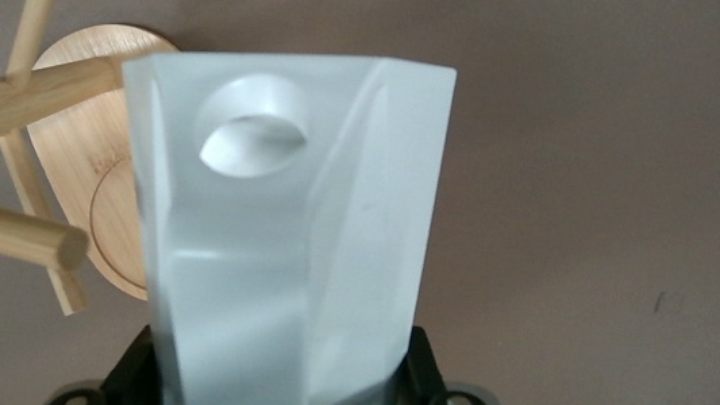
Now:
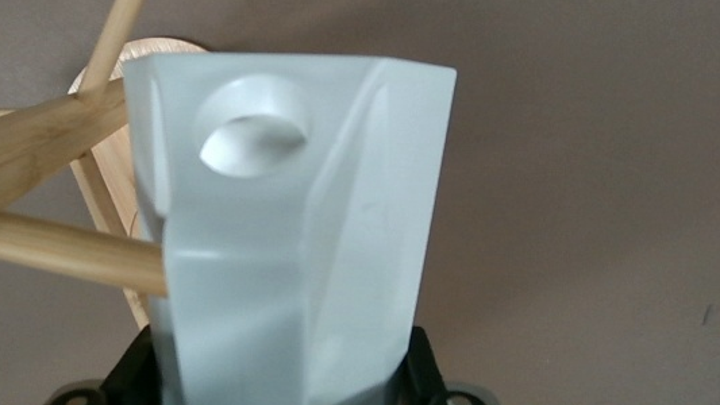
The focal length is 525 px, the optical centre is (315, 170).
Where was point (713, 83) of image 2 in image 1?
[664, 73]
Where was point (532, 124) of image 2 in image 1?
[481, 112]
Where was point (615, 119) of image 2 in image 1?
[565, 108]
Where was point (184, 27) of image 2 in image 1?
[139, 14]
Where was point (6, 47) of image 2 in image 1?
out of view
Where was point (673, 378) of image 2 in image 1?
[625, 364]
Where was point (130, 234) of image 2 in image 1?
[90, 211]
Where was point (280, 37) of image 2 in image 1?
[231, 24]
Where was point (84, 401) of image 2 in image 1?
on the gripper
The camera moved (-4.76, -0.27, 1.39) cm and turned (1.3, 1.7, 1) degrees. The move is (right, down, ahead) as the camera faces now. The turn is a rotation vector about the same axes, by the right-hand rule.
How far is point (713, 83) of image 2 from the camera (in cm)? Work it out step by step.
Same point in image 1: (664, 73)
Lens distortion: small
With the camera's turn undone = (664, 73) rotated by (-1.3, -1.7, -1) degrees = (639, 81)
Shift in x = 639 - 713 = -74 px
Pixels from centre = 639 - 315 = 324 px
Depth = (focal length · move right - pixels from centre · move ahead) / shift = (525 · (-4.76) - 324 · 1.39) / (-74) = (-2499 - 450.36) / (-74) = -2949.36 / (-74) = 39.9 cm
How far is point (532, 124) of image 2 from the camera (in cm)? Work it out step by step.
Same point in image 1: (481, 112)
Lens distortion: small
With the camera's turn undone = (481, 112) rotated by (-1.3, -1.7, -1) degrees = (463, 122)
Shift in x = 463 - 532 = -69 px
Pixels from centre = 463 - 315 = 148 px
Depth = (focal length · move right - pixels from centre · move ahead) / shift = (525 · (-4.76) - 148 · 1.39) / (-69) = (-2499 - 205.72) / (-69) = -2704.72 / (-69) = 39.2 cm
